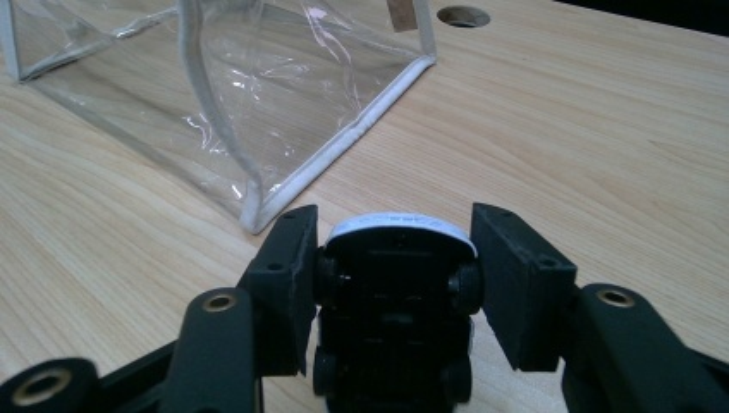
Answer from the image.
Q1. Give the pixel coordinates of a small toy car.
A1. x=392, y=310

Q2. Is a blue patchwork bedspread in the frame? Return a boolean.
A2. False

